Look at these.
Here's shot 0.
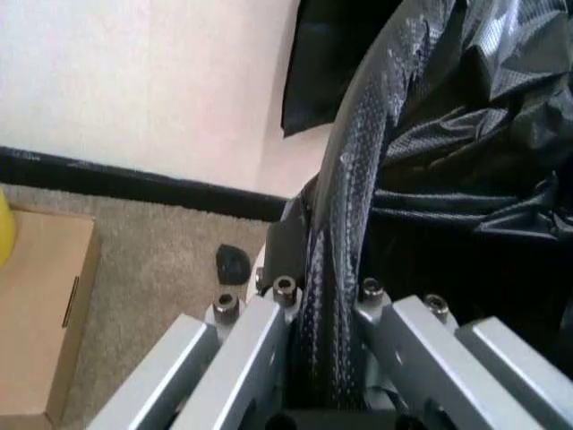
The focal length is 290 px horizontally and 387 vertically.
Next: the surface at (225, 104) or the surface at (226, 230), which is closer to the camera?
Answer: the surface at (225, 104)
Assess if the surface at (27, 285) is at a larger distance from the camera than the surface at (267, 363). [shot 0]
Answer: yes
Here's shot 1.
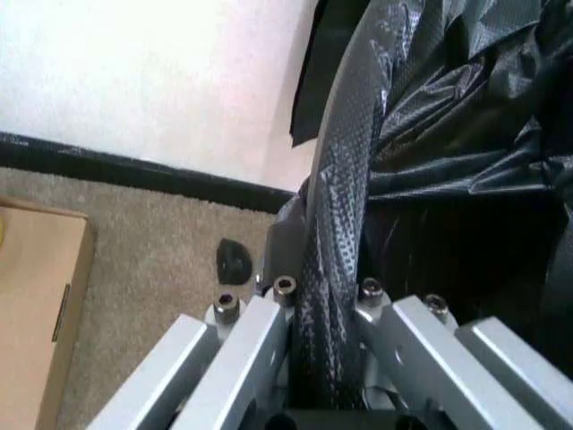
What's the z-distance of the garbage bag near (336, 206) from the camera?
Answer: 90 millimeters
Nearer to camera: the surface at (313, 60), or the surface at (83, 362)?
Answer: the surface at (313, 60)
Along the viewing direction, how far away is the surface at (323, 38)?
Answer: 270 millimeters
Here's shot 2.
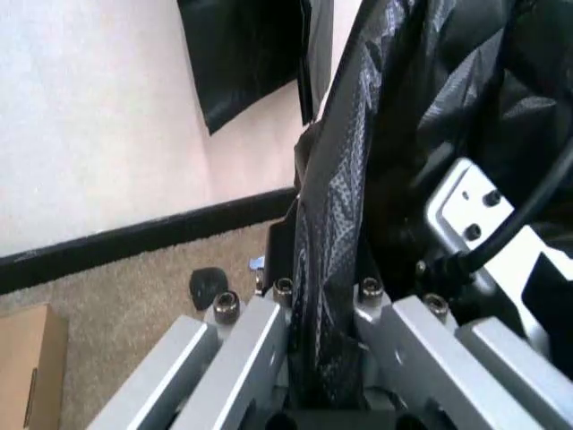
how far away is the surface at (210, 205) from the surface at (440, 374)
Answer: 480 millimeters
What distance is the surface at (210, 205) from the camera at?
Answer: 513 millimeters
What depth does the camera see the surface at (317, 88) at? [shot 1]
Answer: 305 millimeters
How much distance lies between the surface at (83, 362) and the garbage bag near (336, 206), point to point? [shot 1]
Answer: 400 millimeters
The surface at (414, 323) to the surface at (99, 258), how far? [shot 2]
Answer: 521 millimeters
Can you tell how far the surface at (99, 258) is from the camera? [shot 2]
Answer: 471 millimeters
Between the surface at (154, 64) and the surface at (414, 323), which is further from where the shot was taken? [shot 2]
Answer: the surface at (154, 64)
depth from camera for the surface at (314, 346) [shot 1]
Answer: 86 millimeters
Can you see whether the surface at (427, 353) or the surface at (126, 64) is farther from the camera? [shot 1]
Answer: the surface at (126, 64)
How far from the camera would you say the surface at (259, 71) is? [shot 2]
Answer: 360 millimeters
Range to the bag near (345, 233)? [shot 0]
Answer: 91 millimeters
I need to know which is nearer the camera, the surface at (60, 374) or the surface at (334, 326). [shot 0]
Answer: the surface at (334, 326)
